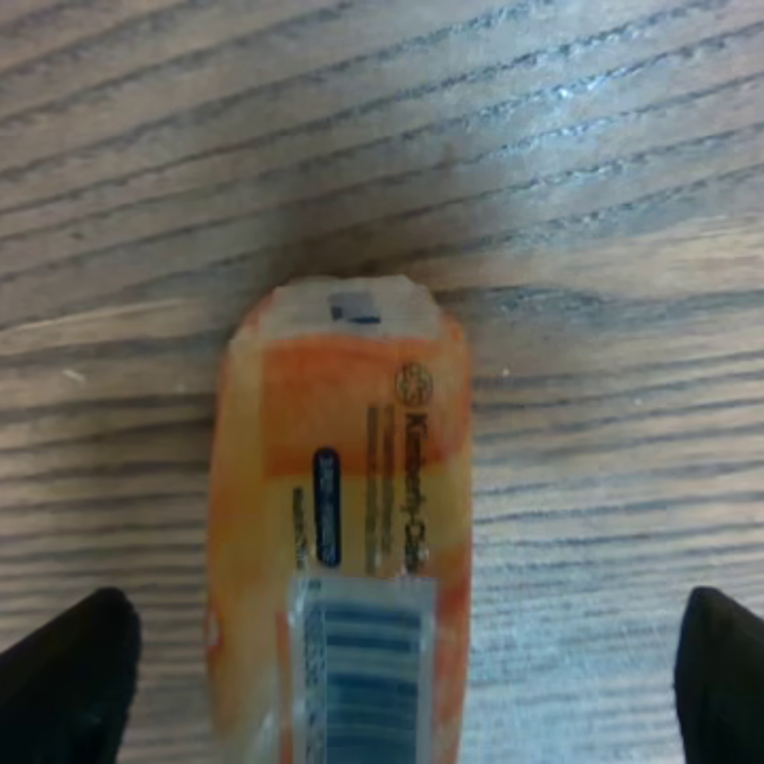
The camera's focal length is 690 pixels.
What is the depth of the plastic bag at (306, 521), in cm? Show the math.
Real span ~ 2.8 cm
Opposite edges: (211, 521), (470, 521)
Apparent span = 470 - 211 = 259 px
Distance = focal length * real span / apparent span = 690 * 2.8 / 259 = 7.5 cm
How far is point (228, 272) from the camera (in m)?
0.116
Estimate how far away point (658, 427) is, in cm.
12.0
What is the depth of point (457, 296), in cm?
11.6
